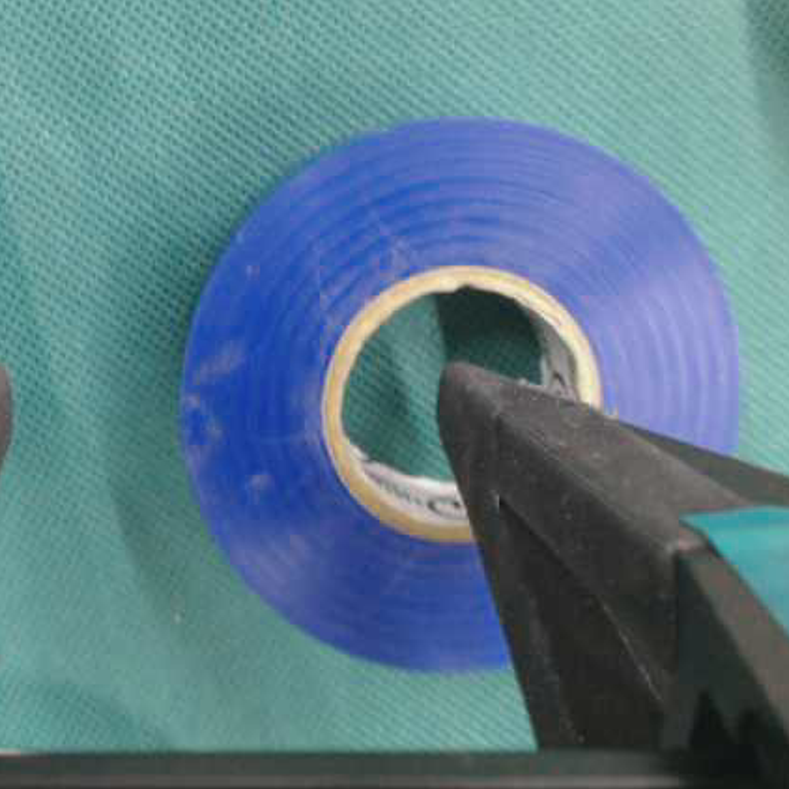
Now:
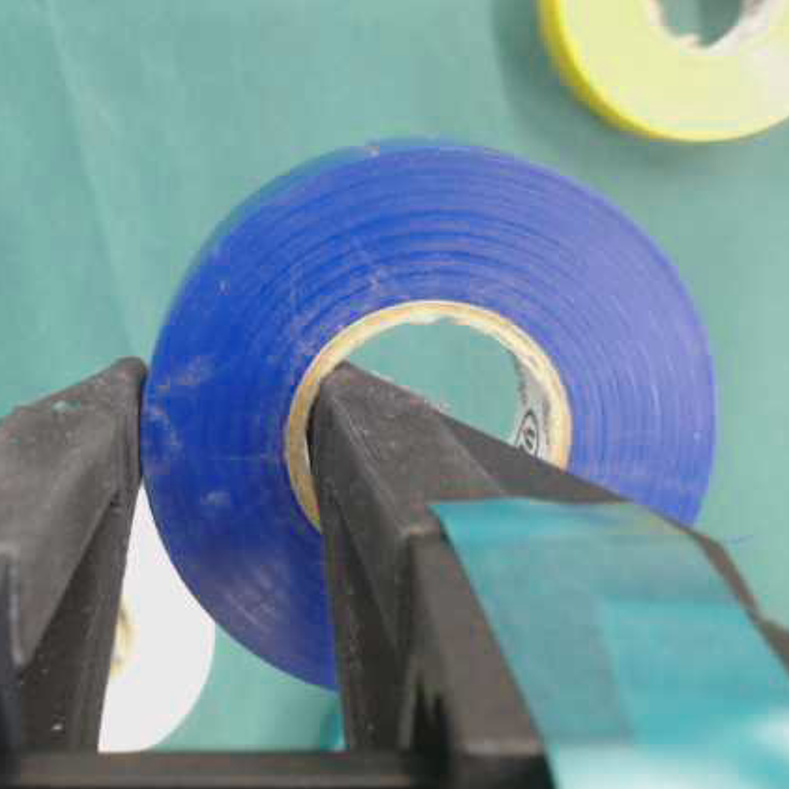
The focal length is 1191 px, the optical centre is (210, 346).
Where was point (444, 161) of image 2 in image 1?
moved
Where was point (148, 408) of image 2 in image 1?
moved
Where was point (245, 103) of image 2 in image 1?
[303, 113]
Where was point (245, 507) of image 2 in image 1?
moved
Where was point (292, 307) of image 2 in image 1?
moved
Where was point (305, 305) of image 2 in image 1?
moved
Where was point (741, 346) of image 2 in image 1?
out of view
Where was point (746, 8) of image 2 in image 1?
out of view
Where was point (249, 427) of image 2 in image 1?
moved
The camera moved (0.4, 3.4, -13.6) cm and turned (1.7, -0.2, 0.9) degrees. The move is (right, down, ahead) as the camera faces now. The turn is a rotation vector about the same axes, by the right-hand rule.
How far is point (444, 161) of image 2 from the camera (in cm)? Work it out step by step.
Same point in image 1: it moved, so can't triangulate
Depth ≈ 13.5 cm
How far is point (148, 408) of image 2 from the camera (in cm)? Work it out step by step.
Same point in image 1: it moved, so can't triangulate
Depth ≈ 14.1 cm
